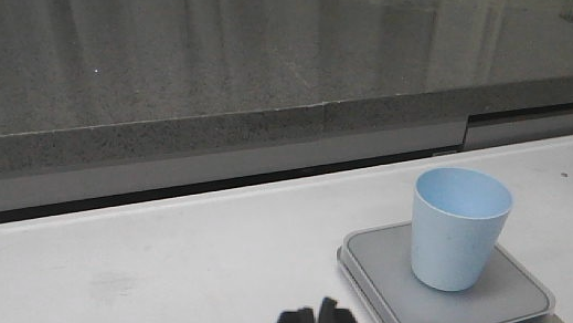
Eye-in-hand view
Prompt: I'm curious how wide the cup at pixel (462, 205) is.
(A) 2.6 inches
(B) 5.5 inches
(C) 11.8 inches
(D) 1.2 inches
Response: A

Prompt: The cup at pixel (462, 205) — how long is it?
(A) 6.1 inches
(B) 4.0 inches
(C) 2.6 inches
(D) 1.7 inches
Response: B

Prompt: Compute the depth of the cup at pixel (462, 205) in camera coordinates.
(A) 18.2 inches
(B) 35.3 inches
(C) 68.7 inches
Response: A

